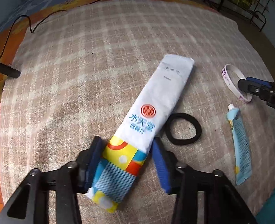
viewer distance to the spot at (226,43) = 224 millimeters
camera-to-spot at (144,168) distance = 118 millimeters
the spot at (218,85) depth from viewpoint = 166 millimeters
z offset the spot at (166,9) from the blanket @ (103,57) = 76 millimeters
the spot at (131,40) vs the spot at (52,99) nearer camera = The spot at (52,99)
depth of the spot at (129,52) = 167 millimeters
